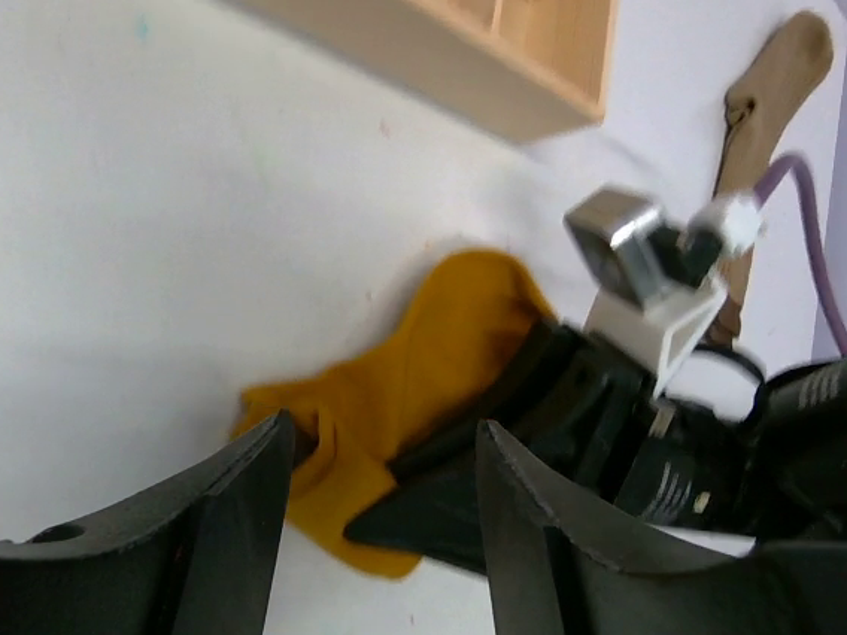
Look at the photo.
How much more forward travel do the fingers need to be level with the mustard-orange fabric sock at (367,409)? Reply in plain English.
Ignoring sideways offset, the mustard-orange fabric sock at (367,409) is ahead of the fingertips along the approach axis by 0.062 m.
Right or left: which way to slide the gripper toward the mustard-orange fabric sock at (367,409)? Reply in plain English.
To line up with the mustard-orange fabric sock at (367,409), the gripper must shift left.
